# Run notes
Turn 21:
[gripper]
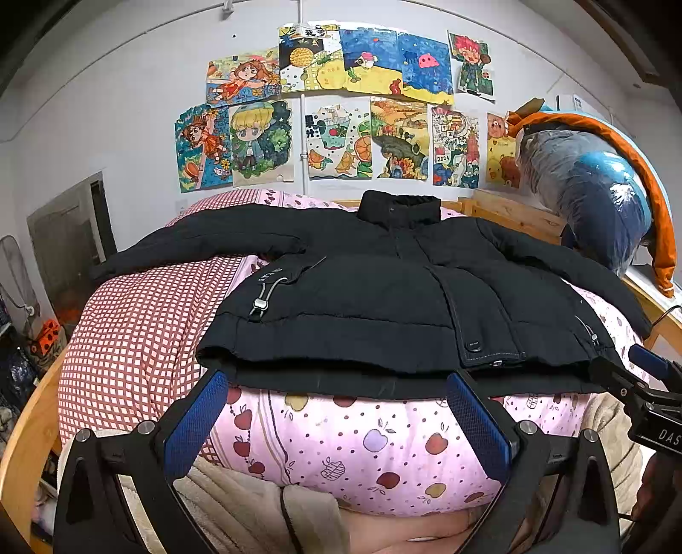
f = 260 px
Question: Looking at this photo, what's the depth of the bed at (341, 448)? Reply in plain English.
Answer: Somewhere near 0.169 m.

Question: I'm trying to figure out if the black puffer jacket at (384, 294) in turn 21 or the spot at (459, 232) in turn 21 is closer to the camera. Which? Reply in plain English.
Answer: Should be the black puffer jacket at (384, 294) in turn 21.

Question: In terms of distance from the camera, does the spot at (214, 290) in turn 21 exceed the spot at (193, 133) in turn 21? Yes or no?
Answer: no

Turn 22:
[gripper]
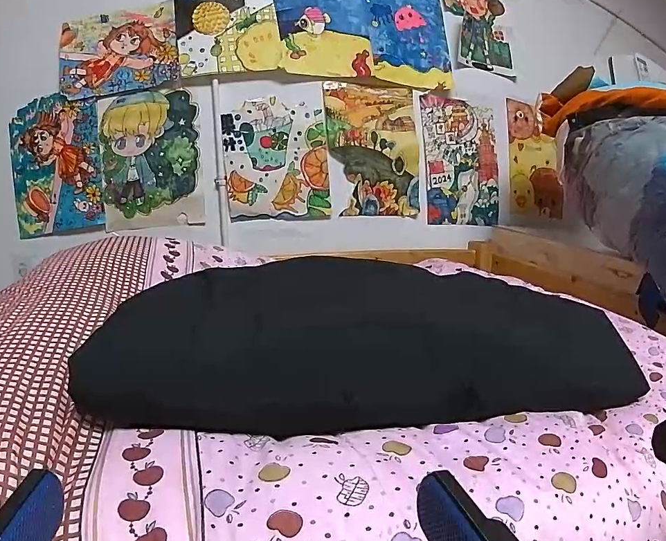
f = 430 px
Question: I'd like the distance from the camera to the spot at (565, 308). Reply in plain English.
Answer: It's 0.436 m away.

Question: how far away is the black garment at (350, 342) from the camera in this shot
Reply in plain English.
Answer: Approximately 0.316 m.

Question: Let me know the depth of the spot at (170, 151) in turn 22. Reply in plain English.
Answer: Depth: 0.963 m.

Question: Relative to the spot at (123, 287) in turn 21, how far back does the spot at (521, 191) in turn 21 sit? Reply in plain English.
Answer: 0.785 m, approximately.

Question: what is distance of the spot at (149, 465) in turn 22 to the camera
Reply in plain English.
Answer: About 0.239 m from the camera.

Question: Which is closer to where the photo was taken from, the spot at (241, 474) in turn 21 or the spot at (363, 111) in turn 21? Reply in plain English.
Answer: The spot at (241, 474) in turn 21 sits closer.

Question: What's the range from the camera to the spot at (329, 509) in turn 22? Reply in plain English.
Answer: It's 0.216 m away.

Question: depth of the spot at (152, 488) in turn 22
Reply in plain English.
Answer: The depth is 0.220 m.

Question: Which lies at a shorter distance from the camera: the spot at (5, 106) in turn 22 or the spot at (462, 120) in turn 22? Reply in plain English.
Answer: The spot at (5, 106) in turn 22 is the nearer one.

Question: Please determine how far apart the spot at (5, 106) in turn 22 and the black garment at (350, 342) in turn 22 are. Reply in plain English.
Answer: I get 1.094 m.

